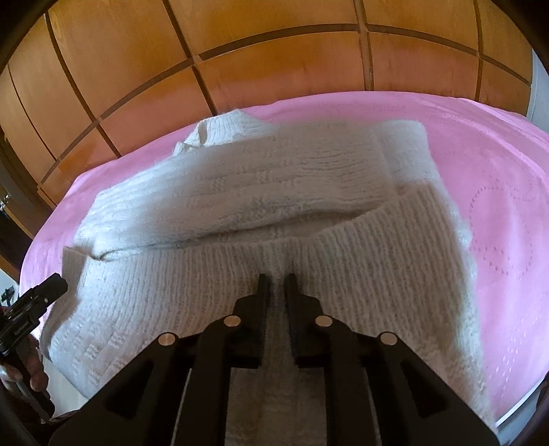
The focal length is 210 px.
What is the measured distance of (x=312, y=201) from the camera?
0.134 m

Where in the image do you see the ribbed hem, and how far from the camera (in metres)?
(360,261), 0.111 metres

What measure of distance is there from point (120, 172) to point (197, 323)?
0.469 meters

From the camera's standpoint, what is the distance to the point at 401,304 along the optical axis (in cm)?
9.3

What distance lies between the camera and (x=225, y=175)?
0.572 feet

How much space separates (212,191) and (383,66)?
0.482 metres

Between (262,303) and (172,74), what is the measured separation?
53.8 cm

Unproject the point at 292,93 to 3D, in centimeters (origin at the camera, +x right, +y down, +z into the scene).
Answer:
(4.4, -31.4, 41.6)

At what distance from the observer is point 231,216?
146 mm

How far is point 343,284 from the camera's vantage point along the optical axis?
10.9cm

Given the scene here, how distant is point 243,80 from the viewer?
0.390m

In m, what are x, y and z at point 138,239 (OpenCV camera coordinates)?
(-0.124, 0.009, 0.166)

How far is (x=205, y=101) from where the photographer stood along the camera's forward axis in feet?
1.409

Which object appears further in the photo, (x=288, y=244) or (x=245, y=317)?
(x=288, y=244)

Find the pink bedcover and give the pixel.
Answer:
[498,165]

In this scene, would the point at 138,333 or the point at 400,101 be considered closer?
the point at 138,333

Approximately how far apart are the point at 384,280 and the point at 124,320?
0.613 feet

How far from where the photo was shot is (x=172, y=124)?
0.472 metres

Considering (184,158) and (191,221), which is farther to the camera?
(184,158)
